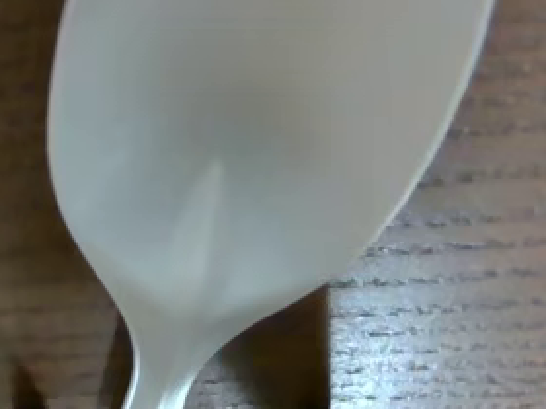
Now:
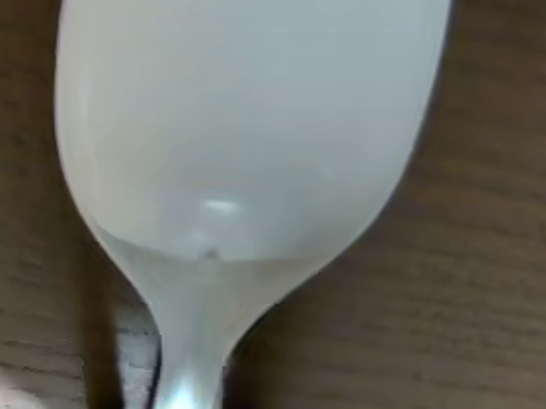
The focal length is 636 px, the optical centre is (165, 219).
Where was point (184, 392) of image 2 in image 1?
moved
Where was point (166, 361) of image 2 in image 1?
moved
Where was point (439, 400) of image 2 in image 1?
out of view
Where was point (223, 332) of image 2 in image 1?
moved
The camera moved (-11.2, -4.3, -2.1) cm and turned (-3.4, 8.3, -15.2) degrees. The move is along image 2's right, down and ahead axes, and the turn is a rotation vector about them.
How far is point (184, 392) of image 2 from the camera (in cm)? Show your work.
Match in image 1: it moved, so can't triangulate
Estimated depth ≈ 8.1 cm
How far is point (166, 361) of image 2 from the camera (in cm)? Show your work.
Match in image 1: it moved, so can't triangulate
Estimated depth ≈ 7.8 cm
